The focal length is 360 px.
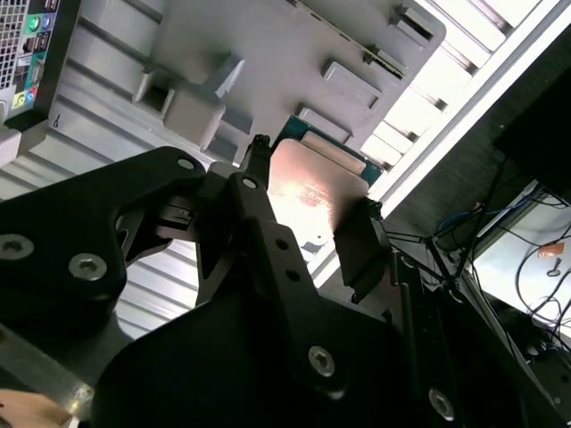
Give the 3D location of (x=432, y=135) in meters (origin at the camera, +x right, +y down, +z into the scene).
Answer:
(0.152, -0.078, 0.360)

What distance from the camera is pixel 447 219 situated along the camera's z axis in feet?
4.693

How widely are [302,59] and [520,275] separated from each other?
57.64 inches

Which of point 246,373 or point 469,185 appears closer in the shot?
point 246,373

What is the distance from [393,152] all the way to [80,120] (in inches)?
12.78

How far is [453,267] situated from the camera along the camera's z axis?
1266 millimetres

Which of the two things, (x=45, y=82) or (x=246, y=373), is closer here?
(x=246, y=373)

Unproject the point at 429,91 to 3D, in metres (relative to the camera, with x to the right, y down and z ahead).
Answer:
(0.140, -0.116, 0.338)

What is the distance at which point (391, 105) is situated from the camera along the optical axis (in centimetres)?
33.8

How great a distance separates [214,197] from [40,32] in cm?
29.1

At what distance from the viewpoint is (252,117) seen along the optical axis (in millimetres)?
348

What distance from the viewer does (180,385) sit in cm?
5.6

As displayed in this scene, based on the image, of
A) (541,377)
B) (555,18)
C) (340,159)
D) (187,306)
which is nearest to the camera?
(340,159)

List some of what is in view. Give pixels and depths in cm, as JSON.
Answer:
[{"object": "grey fixture tray", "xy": [268, 53], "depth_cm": 31.6}, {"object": "cpu", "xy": [312, 186], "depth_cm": 14.4}]

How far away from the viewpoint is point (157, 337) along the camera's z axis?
6.1 centimetres

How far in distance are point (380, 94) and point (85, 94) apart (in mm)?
285

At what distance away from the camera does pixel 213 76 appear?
0.794 feet

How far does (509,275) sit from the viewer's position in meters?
1.389
